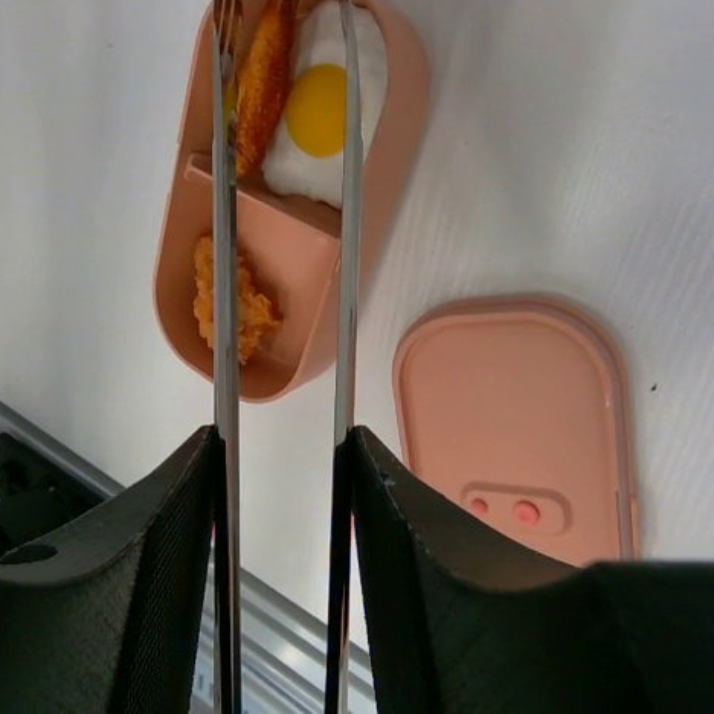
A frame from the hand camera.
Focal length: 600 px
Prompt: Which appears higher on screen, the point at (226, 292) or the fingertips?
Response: the point at (226, 292)

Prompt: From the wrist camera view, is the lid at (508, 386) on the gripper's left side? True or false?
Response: false

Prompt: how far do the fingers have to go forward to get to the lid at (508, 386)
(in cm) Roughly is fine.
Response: 7 cm

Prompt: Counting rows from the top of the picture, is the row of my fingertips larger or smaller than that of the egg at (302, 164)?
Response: larger

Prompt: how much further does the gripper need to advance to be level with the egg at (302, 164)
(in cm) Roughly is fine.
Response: 17 cm

